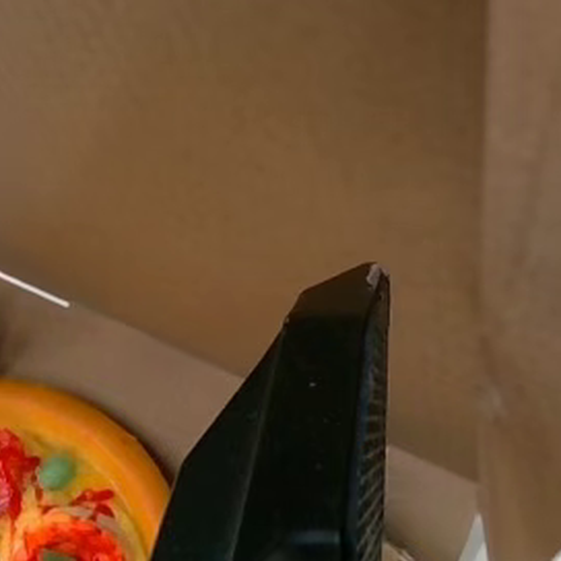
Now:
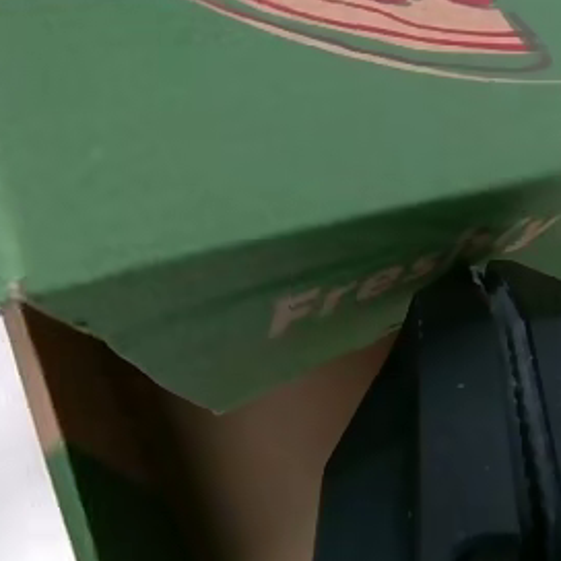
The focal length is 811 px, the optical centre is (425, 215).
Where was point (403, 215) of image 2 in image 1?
moved
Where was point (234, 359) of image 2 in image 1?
on the gripper
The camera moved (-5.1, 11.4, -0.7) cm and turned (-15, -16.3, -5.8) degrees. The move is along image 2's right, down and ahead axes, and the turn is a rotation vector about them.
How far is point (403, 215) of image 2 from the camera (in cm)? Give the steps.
Match in image 1: it moved, so can't triangulate
Estimated depth ≈ 7.5 cm
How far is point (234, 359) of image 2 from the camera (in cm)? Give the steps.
Match in image 1: it moves with the camera, so can't triangulate
Estimated depth ≈ 8.2 cm
